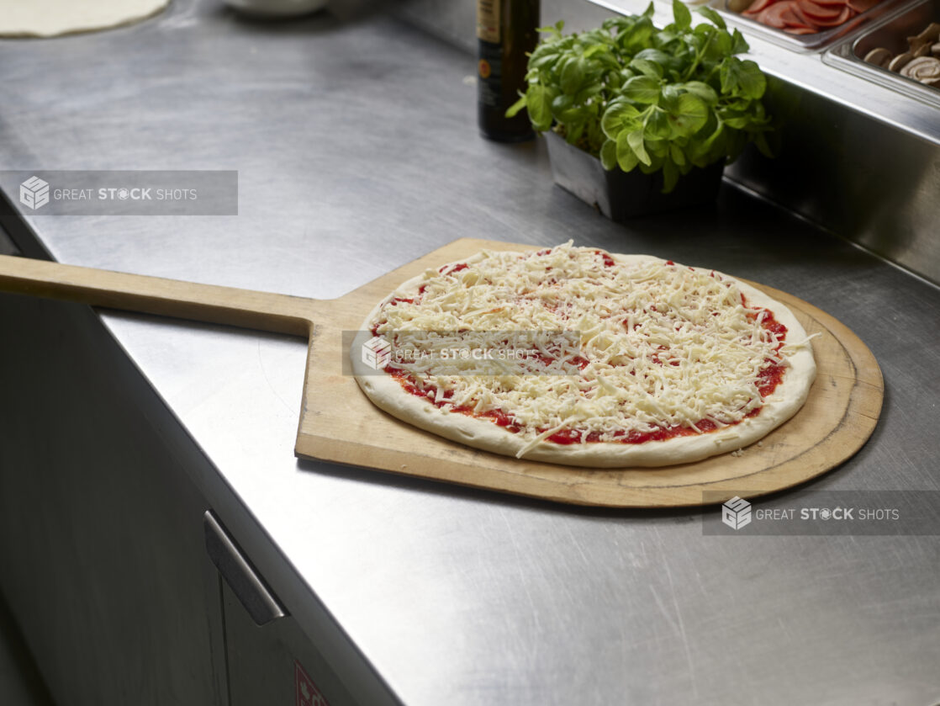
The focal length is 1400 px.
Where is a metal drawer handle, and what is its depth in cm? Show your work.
Position in the image: (240, 573)
Edges: (203, 515), (271, 620)
Span in pixels = sqrt((271 - 203)^2 + (620 - 515)^2) = 125 px
True span ≈ 8.9 cm
Depth = focal length * true span / span in pixels = 1400 * 8.9 / 125 = 99.7 cm
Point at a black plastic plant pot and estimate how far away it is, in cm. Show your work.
Position in the image: (627, 184)
Edges: (551, 169), (715, 198)
Span in pixels = sqrt((715 - 551)^2 + (198 - 169)^2) = 167 px
True span ≈ 15.7 cm
Depth = focal length * true span / span in pixels = 1400 * 15.7 / 167 = 131.6 cm
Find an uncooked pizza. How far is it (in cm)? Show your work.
Position in the image: (583, 359)
Edges: (355, 352), (813, 371)
Span in pixels = sqrt((813 - 355)^2 + (371 - 352)^2) = 458 px
True span ≈ 35.5 cm
Depth = focal length * true span / span in pixels = 1400 * 35.5 / 458 = 108.5 cm
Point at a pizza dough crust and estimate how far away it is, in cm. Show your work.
Position in the image: (598, 449)
Edges: (376, 404), (805, 400)
Span in pixels = sqrt((805 - 376)^2 + (404 - 400)^2) = 429 px
True span ≈ 30.9 cm
Depth = focal length * true span / span in pixels = 1400 * 30.9 / 429 = 100.8 cm
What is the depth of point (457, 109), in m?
1.61
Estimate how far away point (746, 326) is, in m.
1.11
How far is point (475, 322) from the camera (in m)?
1.12
